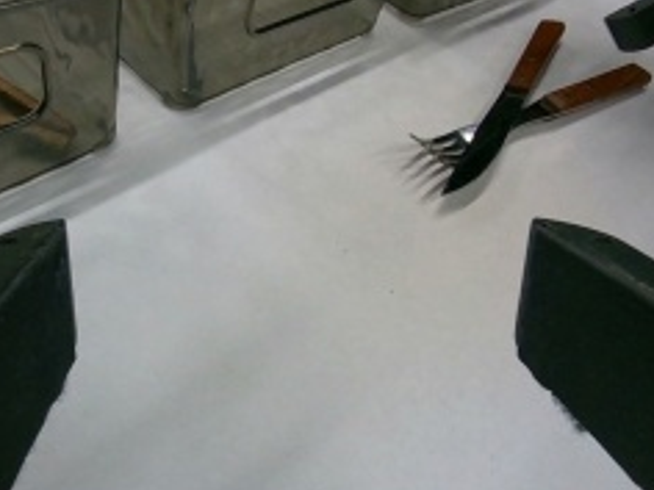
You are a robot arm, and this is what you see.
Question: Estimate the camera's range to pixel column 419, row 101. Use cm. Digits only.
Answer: 32.1

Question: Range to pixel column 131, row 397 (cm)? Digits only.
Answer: 17.9

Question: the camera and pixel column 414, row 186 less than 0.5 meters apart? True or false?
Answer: True

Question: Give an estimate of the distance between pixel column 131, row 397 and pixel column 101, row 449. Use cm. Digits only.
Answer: 1.8

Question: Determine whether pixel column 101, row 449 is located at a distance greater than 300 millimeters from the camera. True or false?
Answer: False

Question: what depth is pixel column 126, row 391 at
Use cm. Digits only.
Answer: 18.0

